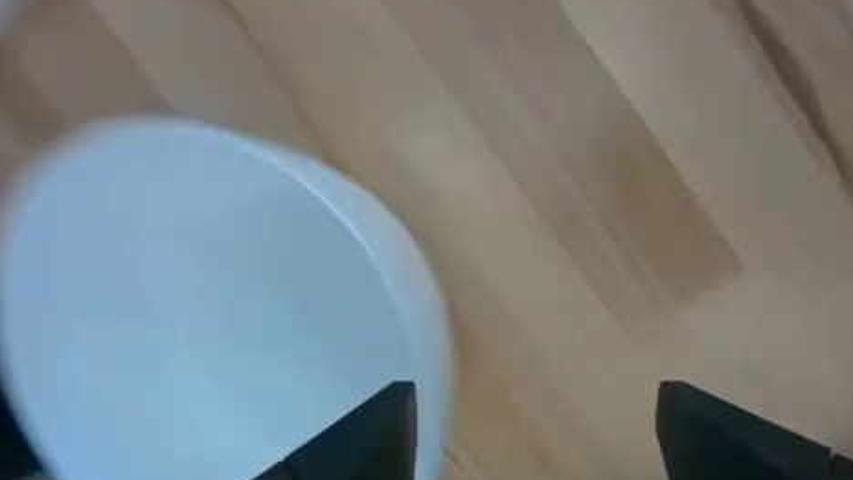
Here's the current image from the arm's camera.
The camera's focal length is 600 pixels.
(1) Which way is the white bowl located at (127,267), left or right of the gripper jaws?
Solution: left
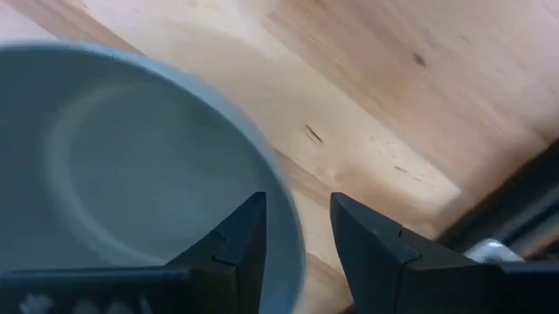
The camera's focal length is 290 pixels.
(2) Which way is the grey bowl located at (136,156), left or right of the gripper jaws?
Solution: left
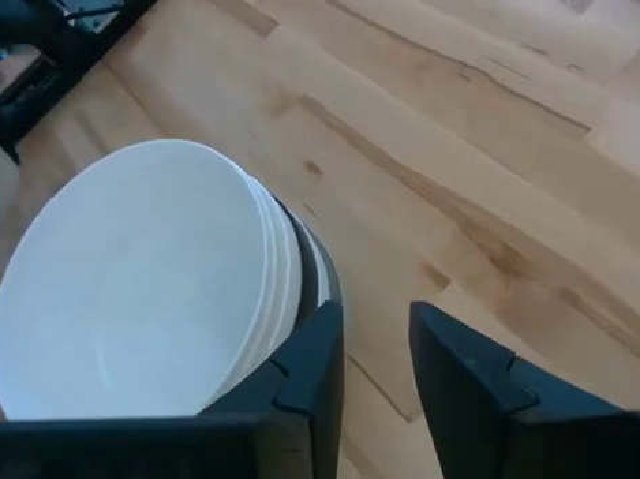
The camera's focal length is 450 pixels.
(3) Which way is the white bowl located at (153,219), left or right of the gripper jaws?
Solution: left
